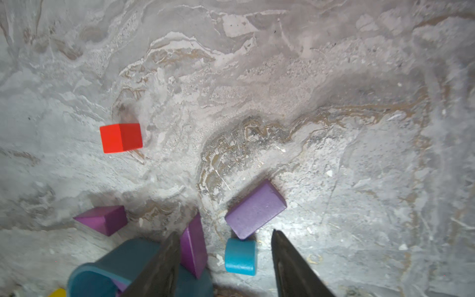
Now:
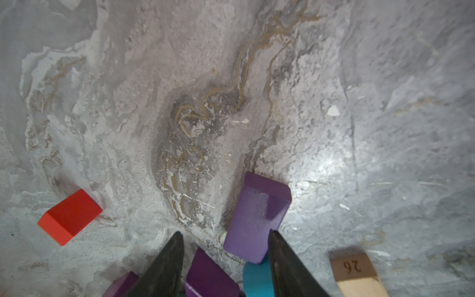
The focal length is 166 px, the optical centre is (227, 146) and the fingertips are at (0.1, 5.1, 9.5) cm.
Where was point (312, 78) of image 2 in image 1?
[328, 151]
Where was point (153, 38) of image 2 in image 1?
[262, 79]
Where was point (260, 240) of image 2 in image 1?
[251, 225]
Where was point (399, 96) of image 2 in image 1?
[361, 184]
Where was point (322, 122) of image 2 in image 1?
[322, 175]
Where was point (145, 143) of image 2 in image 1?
[214, 125]
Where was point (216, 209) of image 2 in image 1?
[231, 191]
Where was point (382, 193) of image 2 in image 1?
[332, 232]
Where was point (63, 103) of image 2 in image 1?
[177, 69]
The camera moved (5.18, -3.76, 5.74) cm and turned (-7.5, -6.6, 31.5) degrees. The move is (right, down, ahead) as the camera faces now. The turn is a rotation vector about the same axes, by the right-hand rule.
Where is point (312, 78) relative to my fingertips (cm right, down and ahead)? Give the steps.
Same point in image 1: (328, 151)
Lens distortion: small
Corrected for the turn = (328, 151) rotated by (7.5, 6.6, -31.5) degrees = (339, 65)
Shift in x = 339 − 312 = 27 px
Pixels from centre = 339 − 227 = 112 px
Depth = (focal length × move right − pixels from centre × move ahead) ÷ shift = (166 × 5.18 − 112 × 5.74) ÷ 27 = (859.88 − 642.88) ÷ 27 = 217 ÷ 27 = 8.0 cm
Right of the camera ≈ 4.1 cm
Down from the camera ≈ -3.1 cm
Offset = (right, down, depth) − fingertips = (4.1, -3.1, 8.0) − (0.1, 5.1, 9.5) = (4.0, -8.2, -1.5) cm
Is that point where the fingertips would close? no
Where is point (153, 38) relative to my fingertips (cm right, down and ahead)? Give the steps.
Same point in image 1: (262, 79)
Lens distortion: small
Corrected for the turn = (262, 79) rotated by (7.5, 6.6, -31.5) degrees = (234, 37)
Shift in x = 234 − 153 = 81 px
Pixels from centre = 234 − 227 = 7 px
Depth = (focal length × move right − pixels from centre × move ahead) ÷ shift = (166 × 5.18 − 7 × 5.74) ÷ 81 = (859.88 − 40.18) ÷ 81 = 819.7 ÷ 81 = 10.1 cm
Right of the camera ≈ -4.5 cm
Down from the camera ≈ -6.1 cm
Offset = (right, down, depth) − fingertips = (-4.5, -6.1, 10.1) − (0.1, 5.1, 9.5) = (-4.6, -11.2, 0.6) cm
Is that point where the fingertips would close? no
